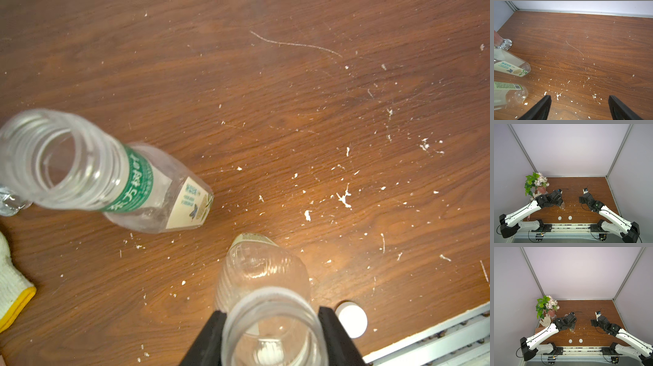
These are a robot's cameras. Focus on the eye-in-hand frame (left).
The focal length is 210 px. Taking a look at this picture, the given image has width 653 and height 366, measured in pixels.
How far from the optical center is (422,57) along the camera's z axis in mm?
317

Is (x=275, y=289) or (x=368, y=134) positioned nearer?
(x=275, y=289)

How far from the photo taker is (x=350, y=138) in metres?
0.297

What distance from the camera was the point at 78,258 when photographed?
277 mm

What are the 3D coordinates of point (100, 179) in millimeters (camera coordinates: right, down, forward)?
(-64, -1, 99)

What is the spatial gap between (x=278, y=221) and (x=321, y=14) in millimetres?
307

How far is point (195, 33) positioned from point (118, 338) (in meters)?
0.404

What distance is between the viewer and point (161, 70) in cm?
31.6

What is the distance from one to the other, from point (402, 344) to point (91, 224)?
0.449m

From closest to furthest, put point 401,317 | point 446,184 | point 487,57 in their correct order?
point 401,317 → point 446,184 → point 487,57

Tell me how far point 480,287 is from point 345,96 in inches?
12.94

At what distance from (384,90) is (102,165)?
36.9 centimetres

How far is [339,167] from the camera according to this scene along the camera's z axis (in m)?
0.291

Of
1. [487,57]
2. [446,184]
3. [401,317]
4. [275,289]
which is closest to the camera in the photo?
[275,289]

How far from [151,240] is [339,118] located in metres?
0.310

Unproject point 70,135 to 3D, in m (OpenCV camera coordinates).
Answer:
(-0.073, -0.018, 0.095)

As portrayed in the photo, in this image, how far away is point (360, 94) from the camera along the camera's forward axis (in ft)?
1.009

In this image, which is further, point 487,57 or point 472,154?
point 487,57

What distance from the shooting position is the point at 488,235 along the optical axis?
10.71 inches

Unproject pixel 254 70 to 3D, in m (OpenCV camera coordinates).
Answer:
(0.017, -0.154, 0.315)

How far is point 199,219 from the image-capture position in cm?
24.2

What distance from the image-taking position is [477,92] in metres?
0.307

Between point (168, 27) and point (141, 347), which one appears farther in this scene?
point (168, 27)
